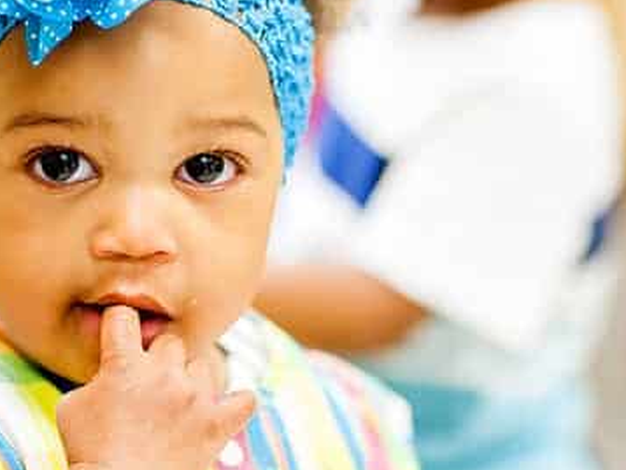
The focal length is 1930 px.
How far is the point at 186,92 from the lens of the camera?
73 cm

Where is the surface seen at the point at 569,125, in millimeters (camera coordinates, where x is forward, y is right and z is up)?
(1206, 158, 67)

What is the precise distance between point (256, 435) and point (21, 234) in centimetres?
15

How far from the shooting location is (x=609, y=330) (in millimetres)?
3019

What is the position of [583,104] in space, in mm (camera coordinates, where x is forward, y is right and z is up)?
(1222, 168, 81)

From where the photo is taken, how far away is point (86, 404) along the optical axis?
0.71 metres

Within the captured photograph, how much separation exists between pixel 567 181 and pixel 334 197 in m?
0.15

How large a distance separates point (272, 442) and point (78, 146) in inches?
6.7

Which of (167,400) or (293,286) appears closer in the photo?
(167,400)

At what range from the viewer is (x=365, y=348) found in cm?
116

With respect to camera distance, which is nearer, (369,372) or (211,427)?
(211,427)

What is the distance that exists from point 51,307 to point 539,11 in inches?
23.1

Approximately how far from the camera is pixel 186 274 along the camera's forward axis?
745 millimetres

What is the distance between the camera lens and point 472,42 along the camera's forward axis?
1238 mm

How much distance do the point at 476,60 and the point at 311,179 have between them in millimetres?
140

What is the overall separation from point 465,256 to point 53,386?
1.45 feet

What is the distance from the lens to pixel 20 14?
714 mm

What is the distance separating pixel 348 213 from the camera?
123cm

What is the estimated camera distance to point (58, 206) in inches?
28.7

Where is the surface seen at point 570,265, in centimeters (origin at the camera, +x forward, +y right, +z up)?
(123, 16, -2)

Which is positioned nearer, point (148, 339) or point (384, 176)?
point (148, 339)
